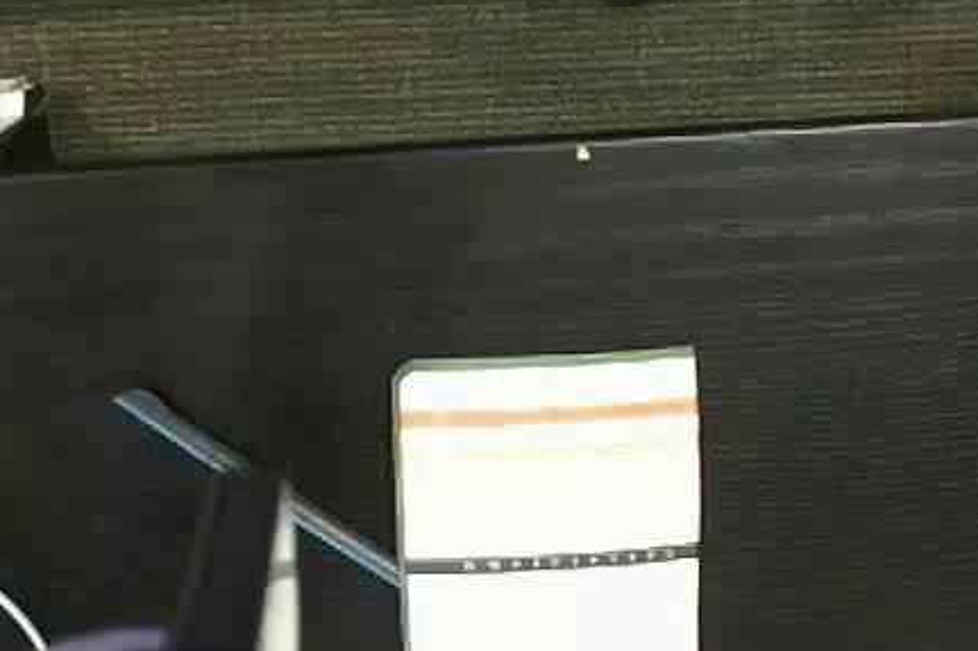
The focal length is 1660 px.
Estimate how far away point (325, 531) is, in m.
0.56
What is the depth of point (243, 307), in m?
0.54
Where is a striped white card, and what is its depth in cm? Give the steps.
Pixel: (552, 575)
Endpoints: (398, 575), (697, 562)
Size in the image = √((697 - 398)² + (575 - 562)²) = 299 px
Actual size ≈ 10.3 cm
Depth = focal length · actual size / size in the image = 1660 · 10.3 / 299 = 57.2 cm
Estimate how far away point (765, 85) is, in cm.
140.2
